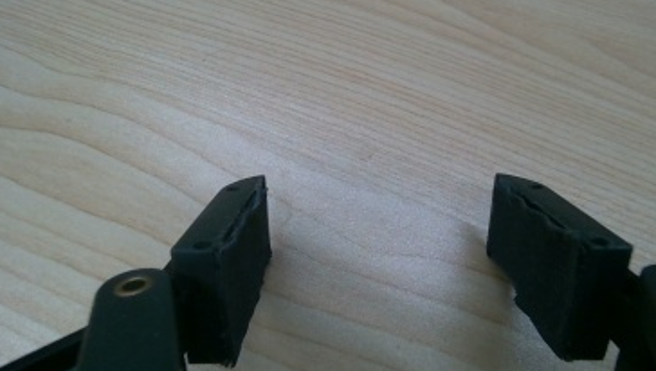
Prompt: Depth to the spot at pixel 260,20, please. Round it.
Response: roughly 0.16 m

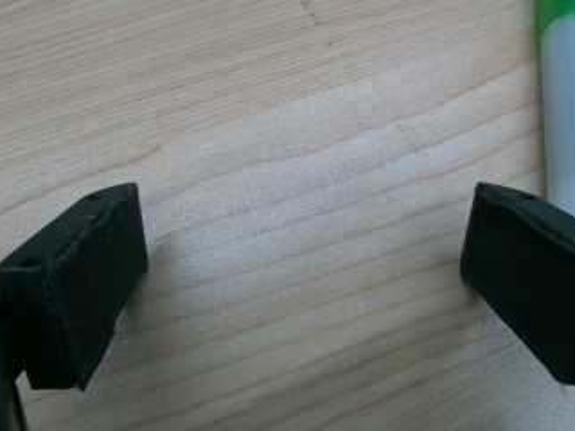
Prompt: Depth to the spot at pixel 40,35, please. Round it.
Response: roughly 0.13 m

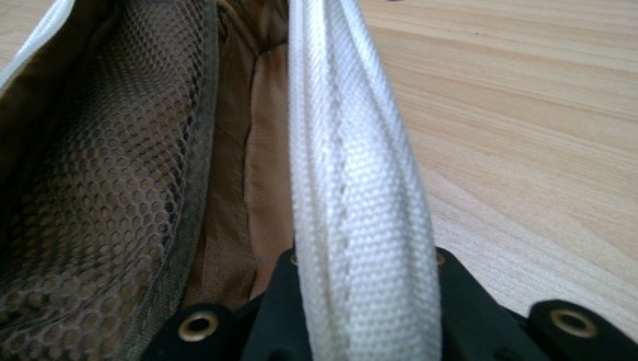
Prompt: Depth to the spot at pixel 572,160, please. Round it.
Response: roughly 0.15 m

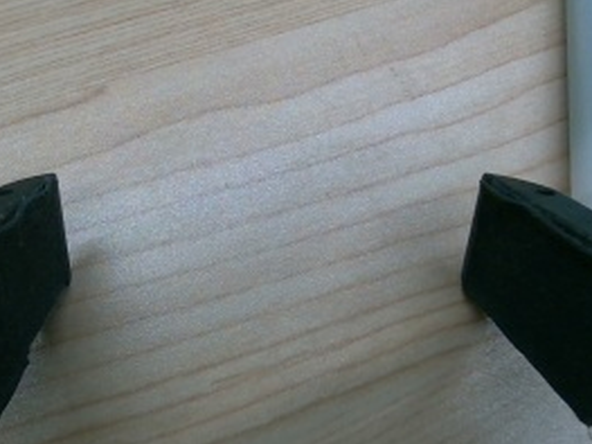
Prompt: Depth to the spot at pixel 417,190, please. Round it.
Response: roughly 0.12 m

